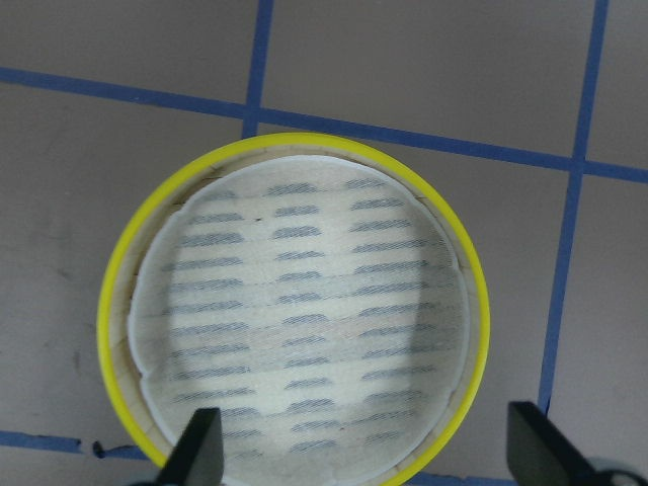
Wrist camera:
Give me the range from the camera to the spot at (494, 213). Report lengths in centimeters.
Estimated at 33 centimeters.
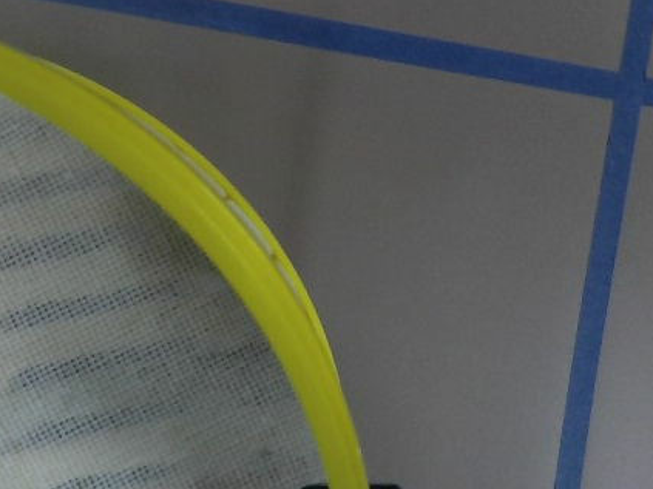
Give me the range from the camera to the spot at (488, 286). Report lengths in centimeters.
Estimated at 25 centimeters.
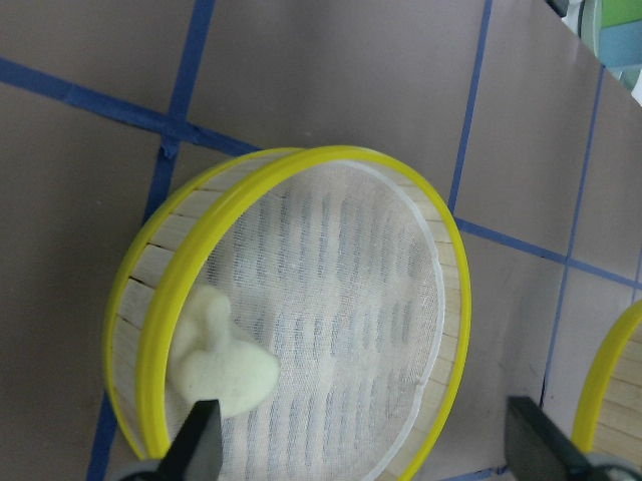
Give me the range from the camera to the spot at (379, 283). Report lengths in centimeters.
Estimated at 32 centimeters.
